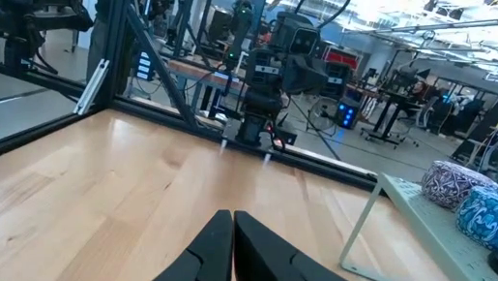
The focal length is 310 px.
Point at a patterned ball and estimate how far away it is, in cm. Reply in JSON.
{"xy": [449, 180], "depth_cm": 32.2}
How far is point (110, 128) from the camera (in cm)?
64.9
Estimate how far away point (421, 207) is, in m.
0.309
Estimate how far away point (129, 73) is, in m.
0.795
